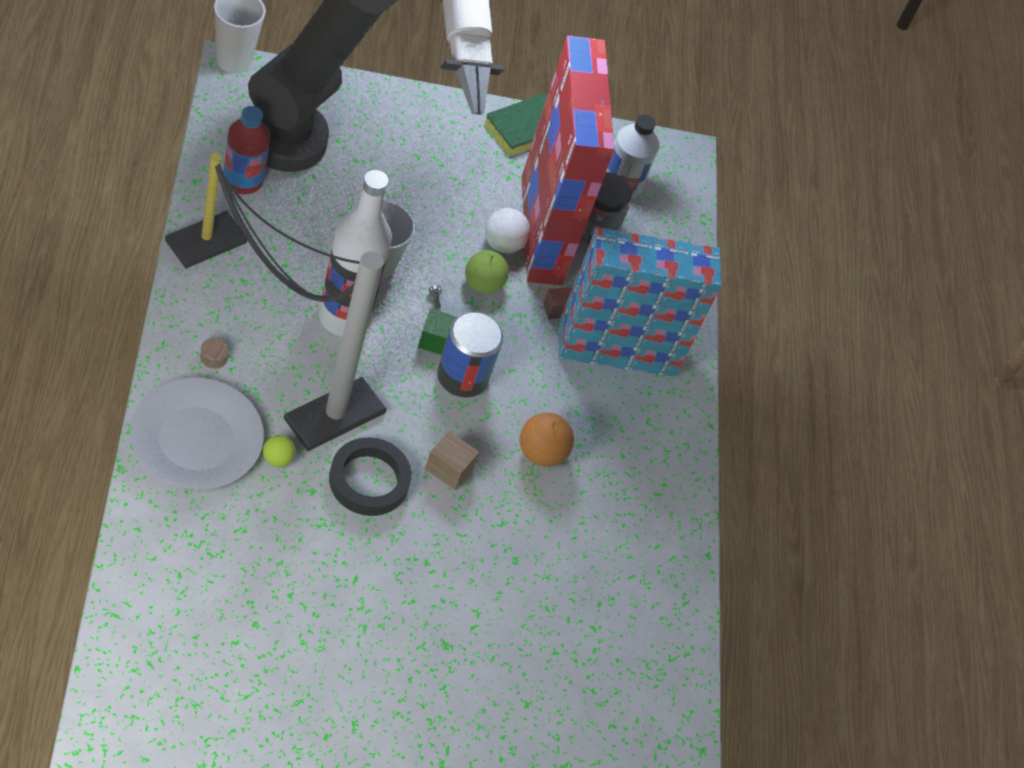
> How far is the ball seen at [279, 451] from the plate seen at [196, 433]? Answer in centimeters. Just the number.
12
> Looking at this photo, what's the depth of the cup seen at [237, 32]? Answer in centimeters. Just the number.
276
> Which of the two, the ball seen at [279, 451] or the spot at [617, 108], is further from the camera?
spot at [617, 108]
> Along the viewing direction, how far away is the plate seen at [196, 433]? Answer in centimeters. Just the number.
247
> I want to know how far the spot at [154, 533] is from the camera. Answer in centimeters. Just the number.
238
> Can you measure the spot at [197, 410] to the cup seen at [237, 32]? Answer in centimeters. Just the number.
62
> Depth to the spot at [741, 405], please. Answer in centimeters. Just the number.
353
